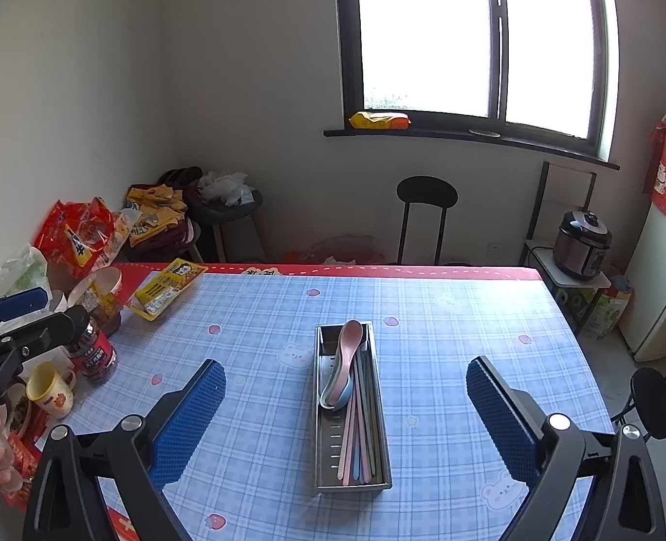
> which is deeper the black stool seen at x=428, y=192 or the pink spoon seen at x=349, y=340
the black stool
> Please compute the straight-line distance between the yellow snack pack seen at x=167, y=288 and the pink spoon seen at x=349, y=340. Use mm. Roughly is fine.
around 443 millimeters
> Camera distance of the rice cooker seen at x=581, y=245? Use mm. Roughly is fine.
around 944 millimeters
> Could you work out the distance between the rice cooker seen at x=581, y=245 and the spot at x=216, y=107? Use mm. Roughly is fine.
around 1737 millimeters
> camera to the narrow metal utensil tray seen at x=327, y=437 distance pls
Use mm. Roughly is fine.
around 381 millimeters
